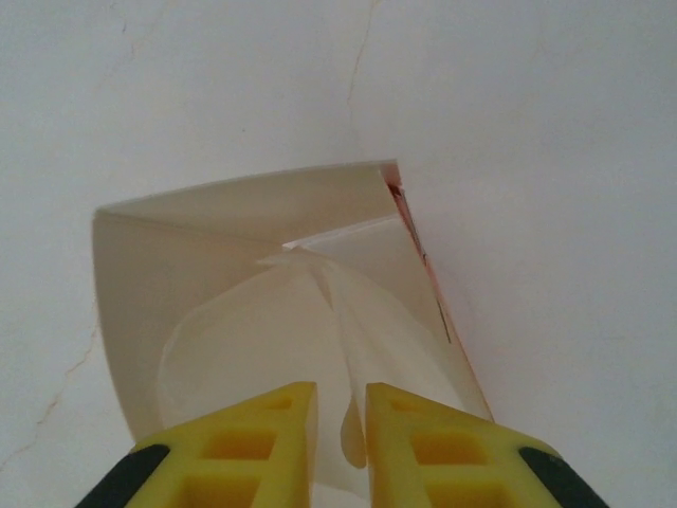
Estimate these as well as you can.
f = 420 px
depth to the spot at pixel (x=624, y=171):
0.18 meters.
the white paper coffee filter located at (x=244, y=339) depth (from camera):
0.19 meters.
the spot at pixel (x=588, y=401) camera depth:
0.18 meters.
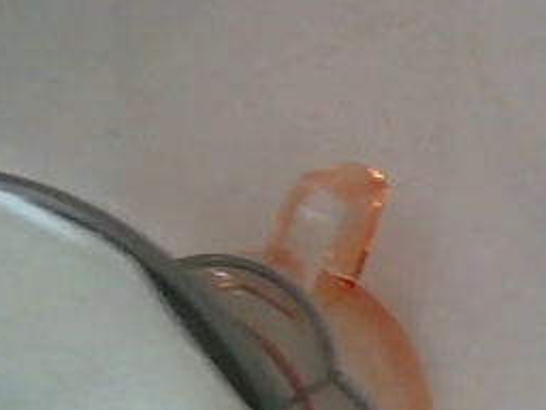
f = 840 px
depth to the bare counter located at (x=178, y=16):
0.29 meters.
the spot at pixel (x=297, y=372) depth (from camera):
0.17 meters.
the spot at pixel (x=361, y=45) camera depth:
0.27 meters.
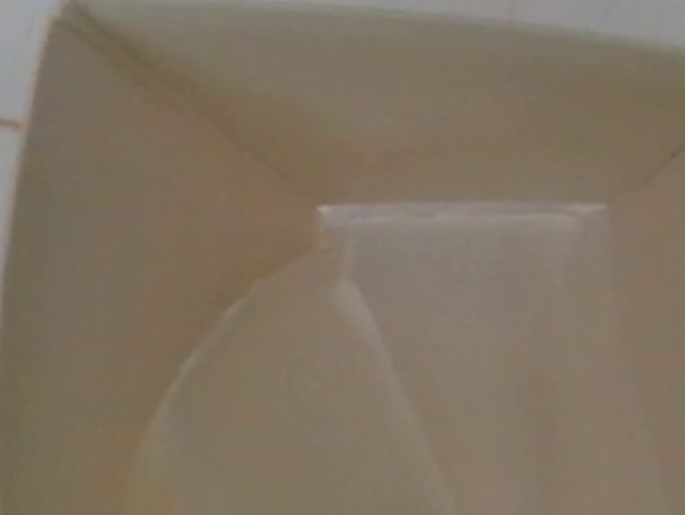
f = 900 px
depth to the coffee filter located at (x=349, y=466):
0.18 meters.
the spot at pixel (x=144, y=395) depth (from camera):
0.19 meters.
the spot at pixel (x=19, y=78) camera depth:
0.19 meters.
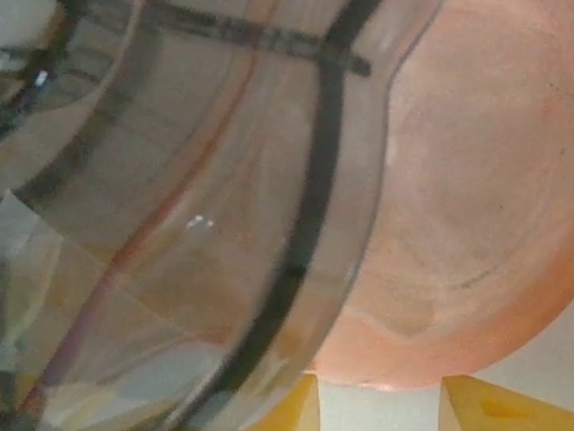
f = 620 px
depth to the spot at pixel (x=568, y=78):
0.12 meters.
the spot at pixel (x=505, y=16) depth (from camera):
0.13 meters.
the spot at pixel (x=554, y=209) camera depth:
0.12 meters.
